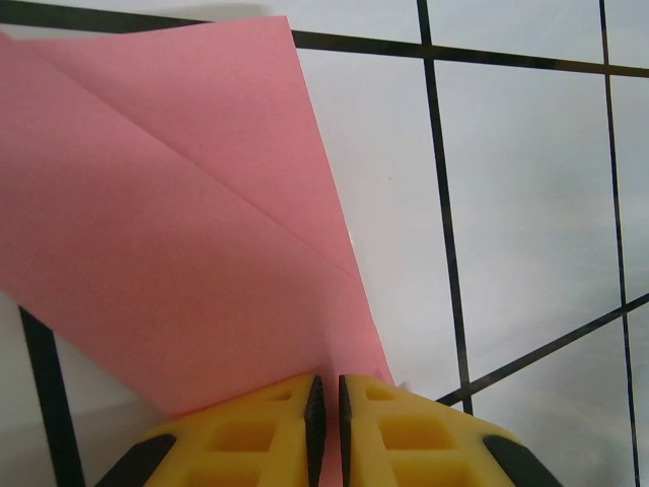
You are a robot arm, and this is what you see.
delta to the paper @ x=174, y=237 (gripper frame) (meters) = left by 0.031, up by 0.039, forward by 0.002
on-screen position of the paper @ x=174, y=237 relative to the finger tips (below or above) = above
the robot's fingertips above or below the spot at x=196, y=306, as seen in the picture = below
